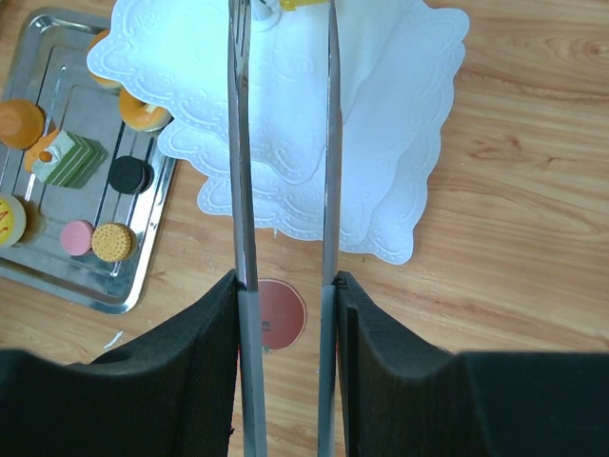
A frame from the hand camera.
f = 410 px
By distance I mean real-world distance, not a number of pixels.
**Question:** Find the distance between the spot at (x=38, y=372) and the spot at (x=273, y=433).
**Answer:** 19.1 inches

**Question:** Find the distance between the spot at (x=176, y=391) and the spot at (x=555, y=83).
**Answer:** 19.4 inches

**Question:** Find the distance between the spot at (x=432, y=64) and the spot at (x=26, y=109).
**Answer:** 19.4 inches

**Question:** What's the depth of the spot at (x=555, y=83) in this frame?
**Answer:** 16.8 inches

